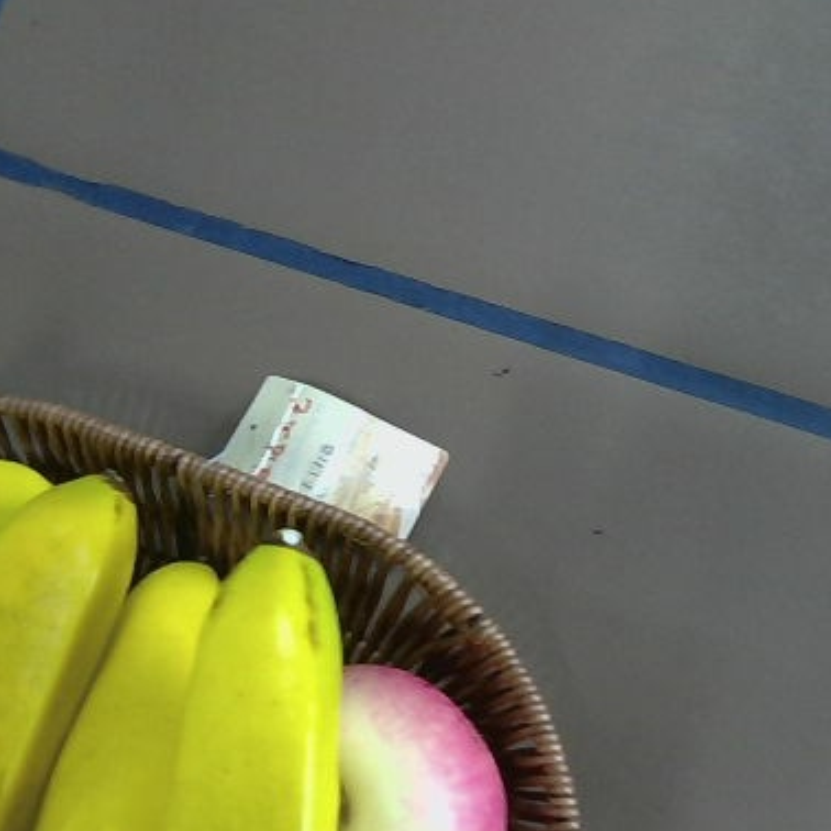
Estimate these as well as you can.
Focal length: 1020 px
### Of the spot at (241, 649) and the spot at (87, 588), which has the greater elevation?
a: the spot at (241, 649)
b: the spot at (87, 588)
a

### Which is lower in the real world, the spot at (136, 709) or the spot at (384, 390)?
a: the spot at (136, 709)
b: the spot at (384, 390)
b

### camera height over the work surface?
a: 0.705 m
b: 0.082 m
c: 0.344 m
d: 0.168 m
c

